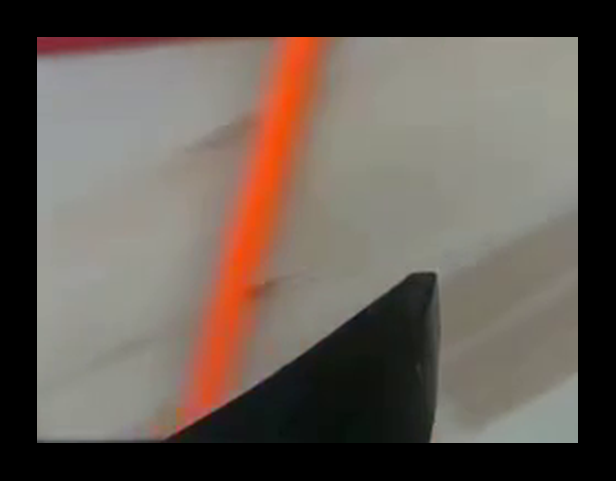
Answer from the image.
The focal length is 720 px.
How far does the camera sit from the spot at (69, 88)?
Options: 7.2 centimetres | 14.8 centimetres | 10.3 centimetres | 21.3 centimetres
14.8 centimetres
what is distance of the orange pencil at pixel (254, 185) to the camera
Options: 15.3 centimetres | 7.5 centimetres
15.3 centimetres
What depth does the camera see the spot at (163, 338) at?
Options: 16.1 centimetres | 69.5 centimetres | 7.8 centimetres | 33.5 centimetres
16.1 centimetres
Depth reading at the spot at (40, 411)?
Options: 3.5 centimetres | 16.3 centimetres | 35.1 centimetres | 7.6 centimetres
16.3 centimetres
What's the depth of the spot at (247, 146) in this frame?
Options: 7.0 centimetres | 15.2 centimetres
15.2 centimetres
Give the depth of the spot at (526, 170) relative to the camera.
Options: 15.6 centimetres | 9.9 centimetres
15.6 centimetres
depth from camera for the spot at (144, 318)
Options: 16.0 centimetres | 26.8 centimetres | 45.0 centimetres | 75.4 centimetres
16.0 centimetres
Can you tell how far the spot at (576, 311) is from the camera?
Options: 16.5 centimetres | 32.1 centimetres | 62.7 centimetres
16.5 centimetres
